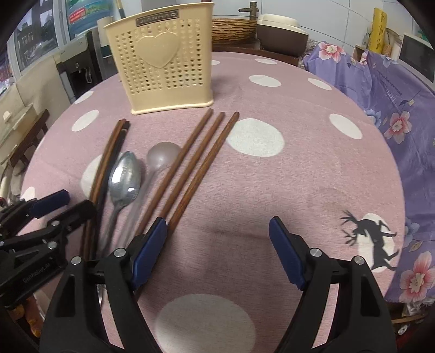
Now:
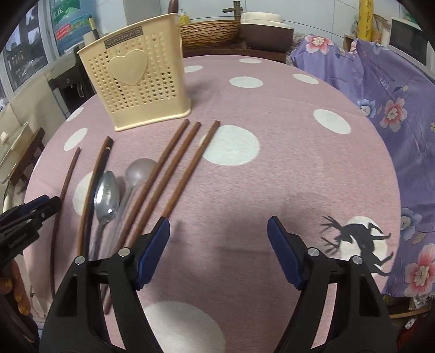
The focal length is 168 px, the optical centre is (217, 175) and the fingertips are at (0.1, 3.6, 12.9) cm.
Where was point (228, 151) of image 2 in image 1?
[255, 143]
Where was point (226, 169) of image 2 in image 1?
[254, 159]
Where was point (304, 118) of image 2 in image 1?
[321, 120]
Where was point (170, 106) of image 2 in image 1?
[194, 94]
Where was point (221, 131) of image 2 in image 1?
[246, 124]
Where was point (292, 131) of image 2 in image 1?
[312, 131]
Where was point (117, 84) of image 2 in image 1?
[143, 64]
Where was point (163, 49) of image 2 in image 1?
[197, 36]
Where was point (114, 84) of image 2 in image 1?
[139, 64]
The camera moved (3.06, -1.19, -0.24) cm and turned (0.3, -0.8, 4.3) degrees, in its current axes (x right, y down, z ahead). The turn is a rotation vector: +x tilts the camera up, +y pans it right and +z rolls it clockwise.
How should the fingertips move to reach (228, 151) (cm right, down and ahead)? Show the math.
Match in image 1: (255, 143)
Lens distortion: small
With the camera's turn undone = (255, 143) rotated by (-0.3, 0.8, -4.3) degrees = (255, 141)
Disparity in x = 255 - 228 = 27 px
Pixels from centre = 255 - 217 = 38 px
Depth = (focal length * move right - pixels from centre * move ahead) / disparity = (168 * 3.06 - 38 * (-0.24)) / 27 = (514.08 - (-9.12)) / 27 = 523.2 / 27 = 19.4 cm
Right of the camera = (x - centre x) * depth / focal length = (228 - 217) * 19.4 / 168 = 1.3 cm
Down from the camera = (y - centre y) * depth / focal length = (151 - 175) * 19.4 / 168 = -2.8 cm
From the fingertips = (right, down, depth) - fingertips = (1.3, -2.8, 19.4) - (0.1, 3.6, 12.9) = (1.2, -6.4, 6.5) cm
Between the fingers? no
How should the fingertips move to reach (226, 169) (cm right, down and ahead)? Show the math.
Match in image 1: (254, 159)
Lens distortion: small
With the camera's turn undone = (254, 159) rotated by (-0.3, 0.8, -4.3) degrees = (255, 157)
Disparity in x = 255 - 226 = 29 px
Pixels from centre = 255 - 217 = 38 px
Depth = (focal length * move right - pixels from centre * move ahead) / disparity = (168 * 3.06 - 38 * (-0.24)) / 29 = (514.08 - (-9.12)) / 29 = 523.2 / 29 = 18.0 cm
Right of the camera = (x - centre x) * depth / focal length = (226 - 217) * 18.0 / 168 = 1.0 cm
Down from the camera = (y - centre y) * depth / focal length = (169 - 175) * 18.0 / 168 = -0.6 cm
From the fingertips = (right, down, depth) - fingertips = (1.0, -0.6, 18.0) - (0.1, 3.6, 12.9) = (0.9, -4.2, 5.1) cm
Between the fingers? no
